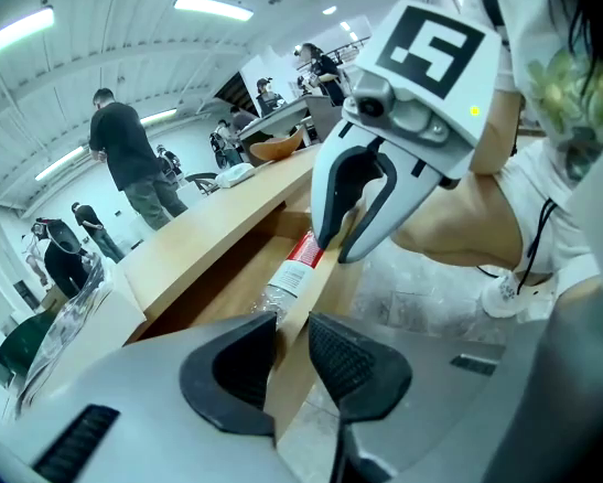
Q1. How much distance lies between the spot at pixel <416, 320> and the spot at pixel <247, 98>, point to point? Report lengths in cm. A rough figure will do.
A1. 582 centimeters

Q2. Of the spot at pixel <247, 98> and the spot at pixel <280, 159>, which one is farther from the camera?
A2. the spot at pixel <247, 98>

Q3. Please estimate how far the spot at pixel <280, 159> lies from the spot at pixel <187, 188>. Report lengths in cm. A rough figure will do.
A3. 139 centimeters

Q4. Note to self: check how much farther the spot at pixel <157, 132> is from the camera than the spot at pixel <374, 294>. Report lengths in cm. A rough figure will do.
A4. 249 centimeters

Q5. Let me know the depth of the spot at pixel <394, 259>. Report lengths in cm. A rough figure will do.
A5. 63 centimeters

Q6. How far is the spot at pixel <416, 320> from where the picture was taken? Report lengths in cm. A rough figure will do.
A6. 43 centimeters

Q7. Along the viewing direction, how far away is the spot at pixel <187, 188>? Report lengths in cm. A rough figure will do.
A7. 146 centimeters

